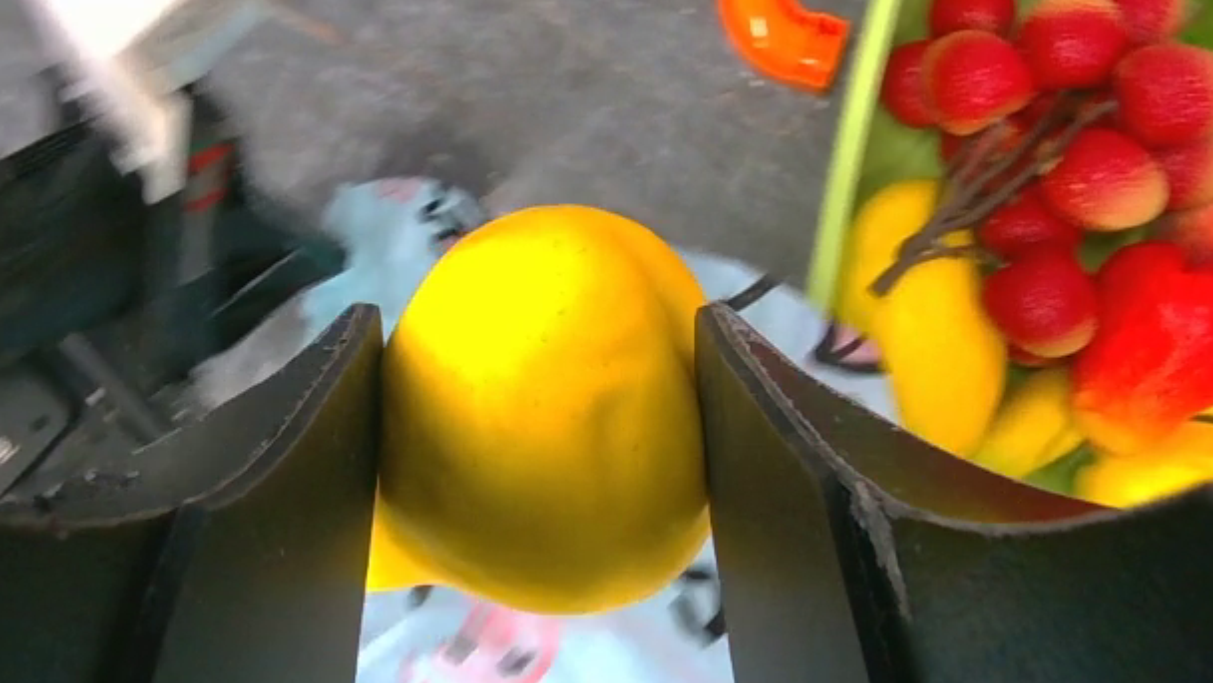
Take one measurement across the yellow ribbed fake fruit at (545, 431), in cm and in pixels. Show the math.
True size: about 6.1 cm
Opposite edges: (533, 609), (562, 207)
Size in the image = sqrt((562 - 533)^2 + (609 - 207)^2) = 403 px
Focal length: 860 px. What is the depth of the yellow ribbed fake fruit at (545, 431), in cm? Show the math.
Depth = focal length * true size / size in the image = 860 * 6.1 / 403 = 13.0 cm
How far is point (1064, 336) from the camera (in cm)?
30.9
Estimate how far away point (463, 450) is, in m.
0.120
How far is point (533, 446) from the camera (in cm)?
11.9
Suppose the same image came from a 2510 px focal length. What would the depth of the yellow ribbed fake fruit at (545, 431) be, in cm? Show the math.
Depth = focal length * true size / size in the image = 2510 * 6.1 / 403 = 38.0 cm
